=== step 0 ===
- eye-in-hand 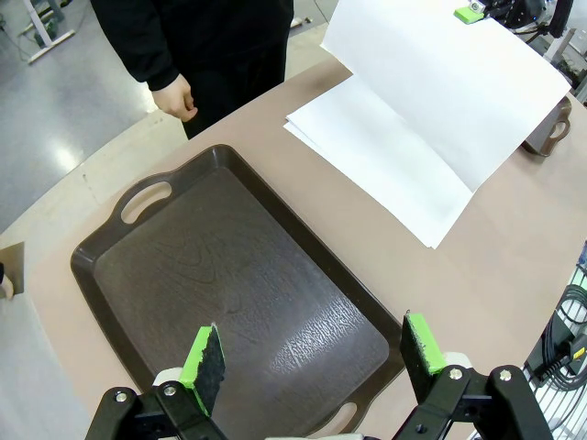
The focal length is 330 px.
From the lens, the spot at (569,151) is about 58 cm away.
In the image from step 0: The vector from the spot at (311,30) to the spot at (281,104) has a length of 157 cm.
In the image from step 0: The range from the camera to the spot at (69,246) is 41 cm.
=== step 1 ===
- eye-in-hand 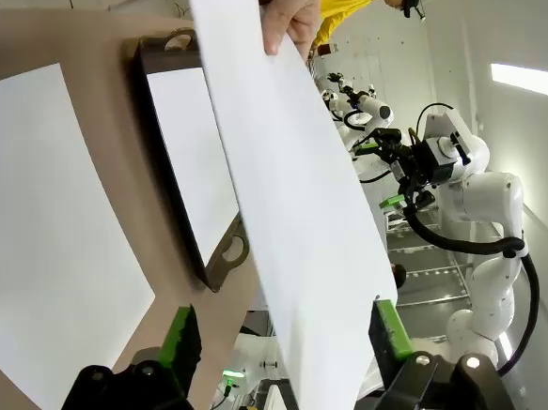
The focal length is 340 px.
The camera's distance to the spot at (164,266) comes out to 44 cm.
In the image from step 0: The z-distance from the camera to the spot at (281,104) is 56 cm.
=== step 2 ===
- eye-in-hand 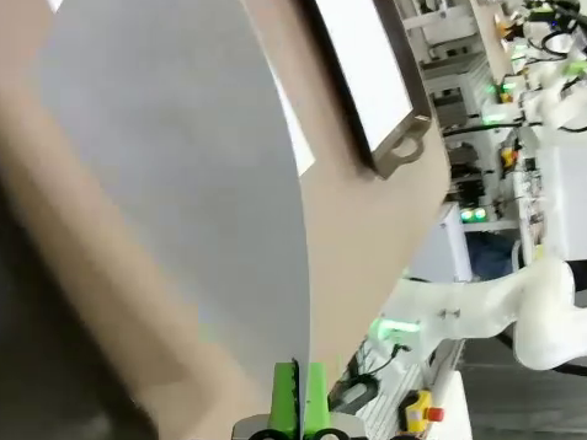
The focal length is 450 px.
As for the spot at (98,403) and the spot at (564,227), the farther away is the spot at (564,227).
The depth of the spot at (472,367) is 402 cm.
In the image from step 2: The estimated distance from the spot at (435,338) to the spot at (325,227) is 47 cm.
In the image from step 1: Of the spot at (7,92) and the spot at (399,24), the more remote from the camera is the spot at (399,24).
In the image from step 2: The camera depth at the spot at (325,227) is 53 cm.
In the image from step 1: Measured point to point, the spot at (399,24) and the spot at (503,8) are 190 cm apart.
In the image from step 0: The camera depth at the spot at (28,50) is 183 cm.
